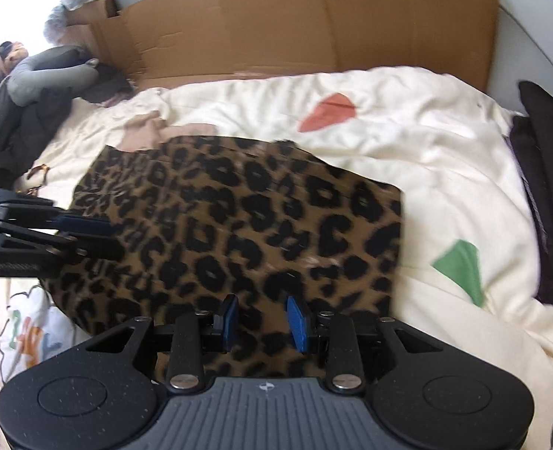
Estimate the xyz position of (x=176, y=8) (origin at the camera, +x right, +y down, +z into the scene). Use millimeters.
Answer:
(-198, -445, 408)

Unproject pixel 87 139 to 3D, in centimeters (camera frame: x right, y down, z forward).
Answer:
(-33.3, -15.6, 39.0)

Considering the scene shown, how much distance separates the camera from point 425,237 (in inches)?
7.40

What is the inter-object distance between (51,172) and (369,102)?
0.511 metres

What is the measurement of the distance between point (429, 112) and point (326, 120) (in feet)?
0.382

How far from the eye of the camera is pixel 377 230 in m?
0.172

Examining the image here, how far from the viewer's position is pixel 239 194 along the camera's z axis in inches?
7.90

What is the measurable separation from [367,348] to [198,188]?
165mm

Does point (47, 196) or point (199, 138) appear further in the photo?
point (47, 196)

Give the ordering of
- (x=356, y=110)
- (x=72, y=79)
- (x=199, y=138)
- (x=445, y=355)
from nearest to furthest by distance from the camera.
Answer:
(x=445, y=355) → (x=199, y=138) → (x=356, y=110) → (x=72, y=79)

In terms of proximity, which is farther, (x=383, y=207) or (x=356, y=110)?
(x=356, y=110)

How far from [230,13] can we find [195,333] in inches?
20.17

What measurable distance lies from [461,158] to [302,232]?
17.2 cm

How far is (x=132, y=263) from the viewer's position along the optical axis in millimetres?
184

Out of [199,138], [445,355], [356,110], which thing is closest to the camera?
[445,355]

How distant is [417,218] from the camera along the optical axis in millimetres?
198

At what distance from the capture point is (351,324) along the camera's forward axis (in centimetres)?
8.5

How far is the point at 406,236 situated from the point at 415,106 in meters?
0.159

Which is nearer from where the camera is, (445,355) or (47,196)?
(445,355)

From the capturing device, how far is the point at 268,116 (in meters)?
0.314

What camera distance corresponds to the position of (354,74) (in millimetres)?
312

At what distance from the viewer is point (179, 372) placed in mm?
58

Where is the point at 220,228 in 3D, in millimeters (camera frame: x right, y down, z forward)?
(-38, 3, 188)
